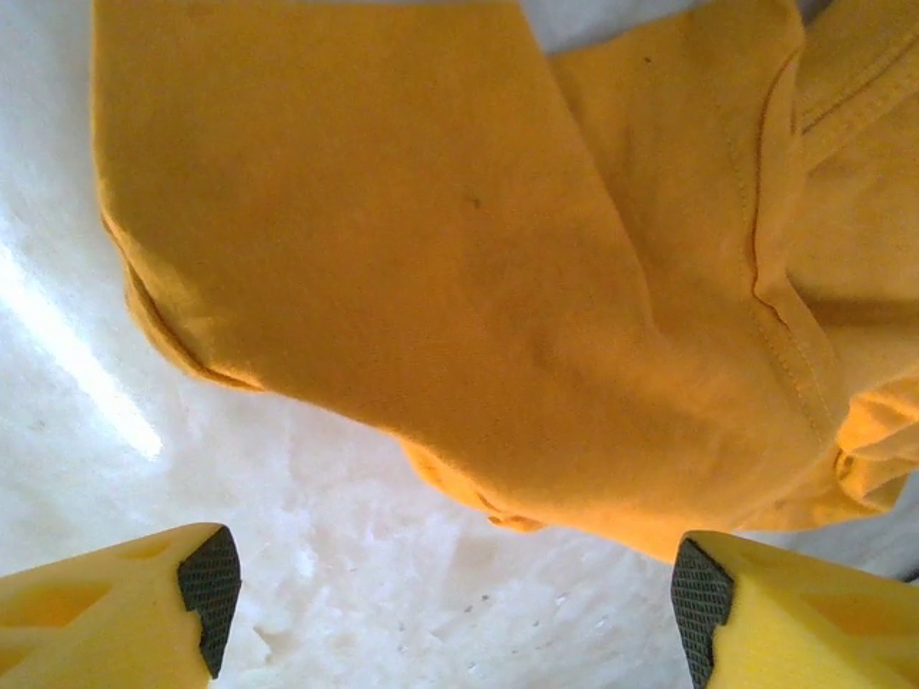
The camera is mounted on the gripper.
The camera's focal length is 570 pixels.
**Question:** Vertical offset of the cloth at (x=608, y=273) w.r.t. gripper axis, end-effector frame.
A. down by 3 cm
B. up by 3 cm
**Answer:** B

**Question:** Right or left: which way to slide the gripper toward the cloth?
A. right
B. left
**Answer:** A

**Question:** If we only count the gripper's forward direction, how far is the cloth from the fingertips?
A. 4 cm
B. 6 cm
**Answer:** B

